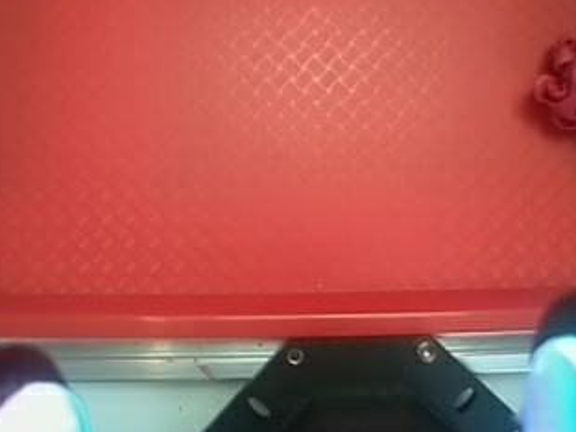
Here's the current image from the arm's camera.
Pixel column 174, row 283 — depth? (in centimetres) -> 30 centimetres.
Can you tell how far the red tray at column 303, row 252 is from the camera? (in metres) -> 0.30 metres.
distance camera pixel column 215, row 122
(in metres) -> 0.30 metres.
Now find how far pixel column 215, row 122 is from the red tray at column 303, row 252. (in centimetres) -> 8 centimetres.
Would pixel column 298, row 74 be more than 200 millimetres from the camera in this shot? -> Yes.
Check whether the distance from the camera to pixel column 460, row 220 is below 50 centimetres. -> Yes.
